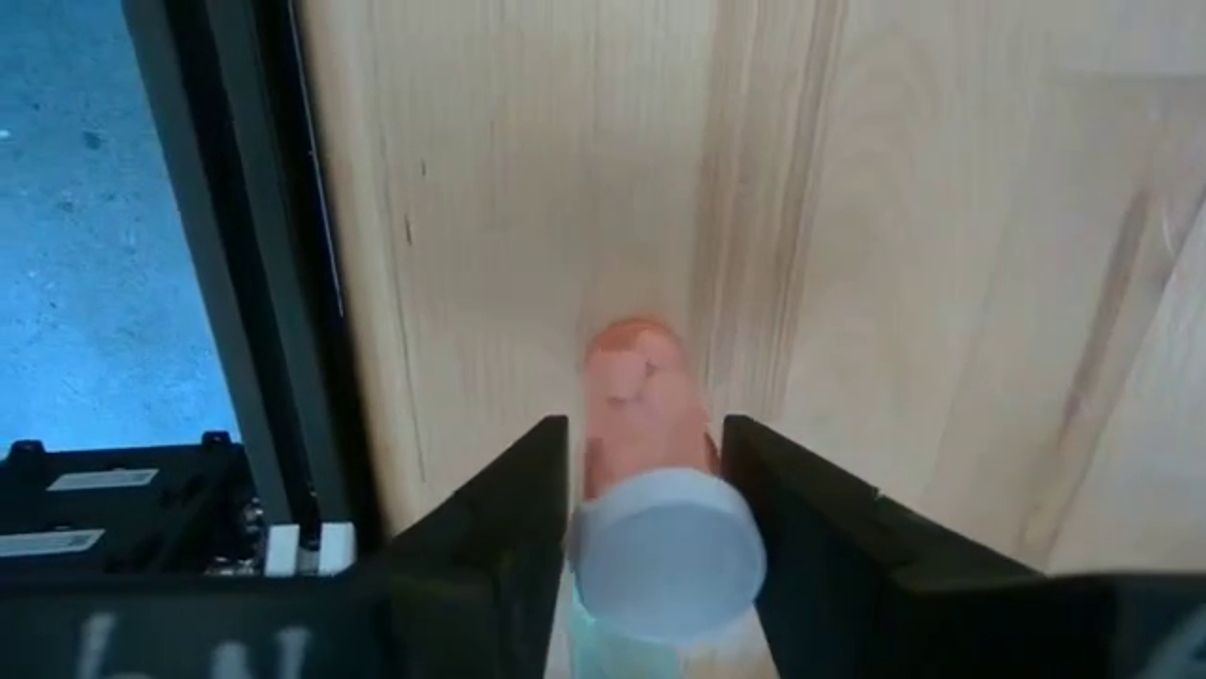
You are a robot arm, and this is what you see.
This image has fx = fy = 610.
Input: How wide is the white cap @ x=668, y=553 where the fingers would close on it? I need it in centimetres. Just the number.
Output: 2.5
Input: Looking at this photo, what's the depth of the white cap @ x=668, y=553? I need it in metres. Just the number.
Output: 0.081
